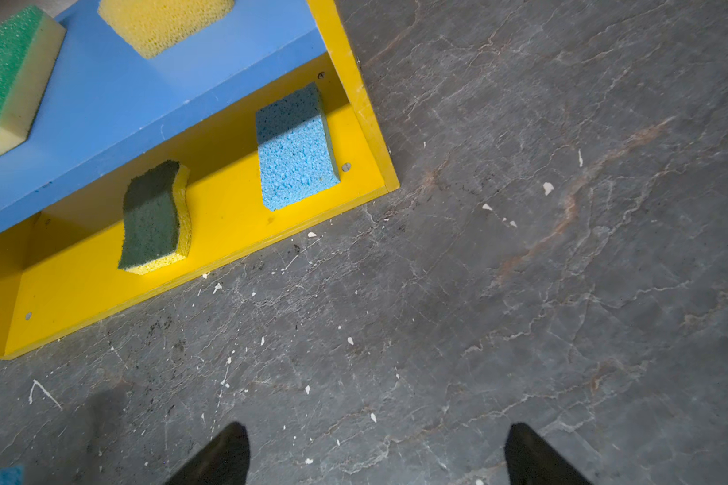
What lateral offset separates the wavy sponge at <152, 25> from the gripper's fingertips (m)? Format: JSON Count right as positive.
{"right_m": -0.136}
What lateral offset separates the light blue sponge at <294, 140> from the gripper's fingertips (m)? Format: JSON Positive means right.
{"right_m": -0.090}
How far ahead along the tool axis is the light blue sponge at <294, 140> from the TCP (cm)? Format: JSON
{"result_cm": 25.7}
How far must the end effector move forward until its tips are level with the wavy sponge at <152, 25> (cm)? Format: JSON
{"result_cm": 15.3}
